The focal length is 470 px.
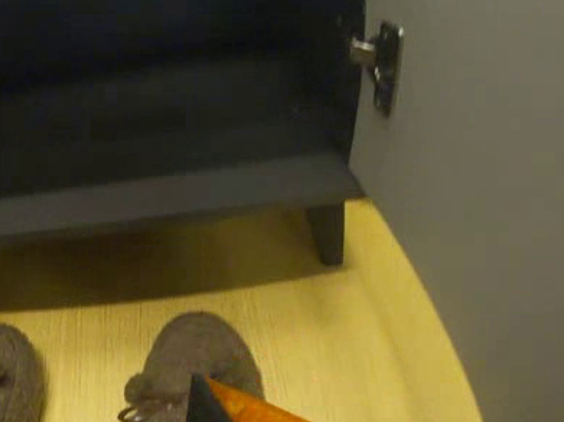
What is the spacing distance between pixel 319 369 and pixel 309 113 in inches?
9.27

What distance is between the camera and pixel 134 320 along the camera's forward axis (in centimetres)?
35.8

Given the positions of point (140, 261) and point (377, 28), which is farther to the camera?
point (140, 261)

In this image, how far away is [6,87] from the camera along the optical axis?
42.0 cm

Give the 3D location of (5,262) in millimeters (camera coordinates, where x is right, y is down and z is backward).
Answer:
(-261, 60, -380)

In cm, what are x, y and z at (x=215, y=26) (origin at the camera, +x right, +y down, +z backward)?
(-5.9, -23.1, -47.7)

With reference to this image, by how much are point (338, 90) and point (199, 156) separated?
0.120m

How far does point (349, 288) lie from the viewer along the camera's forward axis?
0.415 metres

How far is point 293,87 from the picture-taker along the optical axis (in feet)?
1.405

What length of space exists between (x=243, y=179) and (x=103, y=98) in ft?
0.605

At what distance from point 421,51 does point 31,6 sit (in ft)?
1.304

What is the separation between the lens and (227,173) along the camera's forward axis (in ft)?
1.089

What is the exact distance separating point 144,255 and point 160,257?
0.015 m

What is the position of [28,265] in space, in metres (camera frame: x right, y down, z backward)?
(-0.235, 0.062, -0.382)

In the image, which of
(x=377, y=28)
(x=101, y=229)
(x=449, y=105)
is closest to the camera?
(x=449, y=105)

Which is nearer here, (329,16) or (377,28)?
(377,28)

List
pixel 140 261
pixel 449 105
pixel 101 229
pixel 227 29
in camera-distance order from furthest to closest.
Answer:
pixel 227 29 → pixel 140 261 → pixel 101 229 → pixel 449 105

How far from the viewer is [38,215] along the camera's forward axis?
28.3 cm

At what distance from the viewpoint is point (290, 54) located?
1.399 ft

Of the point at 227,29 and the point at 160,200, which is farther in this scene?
the point at 227,29

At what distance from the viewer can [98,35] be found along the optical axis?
438mm

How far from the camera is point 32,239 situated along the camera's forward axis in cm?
27.6

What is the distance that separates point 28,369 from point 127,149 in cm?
20.7
